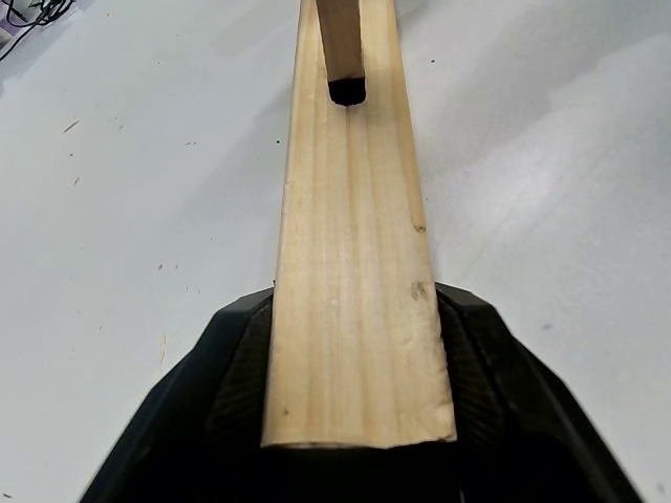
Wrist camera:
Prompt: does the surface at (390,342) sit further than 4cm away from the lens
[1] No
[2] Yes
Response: [2] Yes

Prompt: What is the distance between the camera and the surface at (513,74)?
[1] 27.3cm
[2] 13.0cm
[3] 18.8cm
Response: [2] 13.0cm

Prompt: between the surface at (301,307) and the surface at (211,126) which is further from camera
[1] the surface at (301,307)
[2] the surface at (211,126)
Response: [2] the surface at (211,126)

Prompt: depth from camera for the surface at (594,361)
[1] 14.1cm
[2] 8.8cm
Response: [2] 8.8cm

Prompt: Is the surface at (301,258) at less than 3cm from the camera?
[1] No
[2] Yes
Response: [1] No

